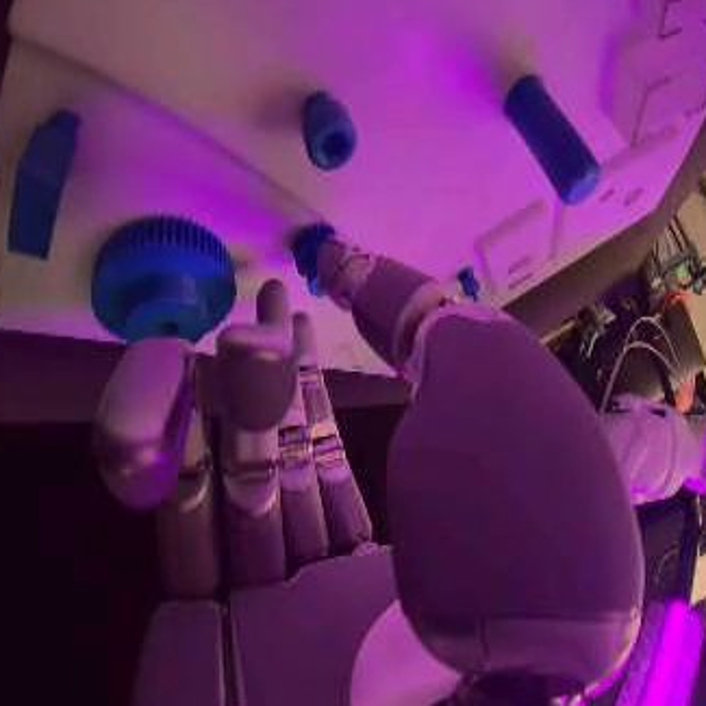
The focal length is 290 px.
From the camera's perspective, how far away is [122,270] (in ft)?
0.290

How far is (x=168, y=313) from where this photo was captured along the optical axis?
0.103 metres

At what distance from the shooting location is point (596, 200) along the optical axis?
159 mm

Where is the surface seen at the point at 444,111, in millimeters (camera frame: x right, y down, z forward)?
(29, -66, 85)

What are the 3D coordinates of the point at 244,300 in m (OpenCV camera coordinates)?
(-0.058, -0.023, 0.152)

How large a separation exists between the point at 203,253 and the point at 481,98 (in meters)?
0.110

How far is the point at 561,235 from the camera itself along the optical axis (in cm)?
19.9

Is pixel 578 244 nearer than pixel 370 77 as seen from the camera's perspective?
No

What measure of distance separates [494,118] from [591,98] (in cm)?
5.8

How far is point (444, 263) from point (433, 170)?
7.7 cm

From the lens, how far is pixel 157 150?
71mm

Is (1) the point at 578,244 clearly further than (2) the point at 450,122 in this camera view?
Yes

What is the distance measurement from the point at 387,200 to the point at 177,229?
0.083m

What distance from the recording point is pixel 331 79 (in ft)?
0.219

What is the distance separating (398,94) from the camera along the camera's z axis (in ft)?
0.250

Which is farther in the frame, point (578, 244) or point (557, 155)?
point (578, 244)

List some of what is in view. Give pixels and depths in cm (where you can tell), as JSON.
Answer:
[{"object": "blue block", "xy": [40, 181]}, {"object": "blue toothed wheel", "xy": [161, 276], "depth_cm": 9.8}]

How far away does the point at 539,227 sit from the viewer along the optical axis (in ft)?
0.565
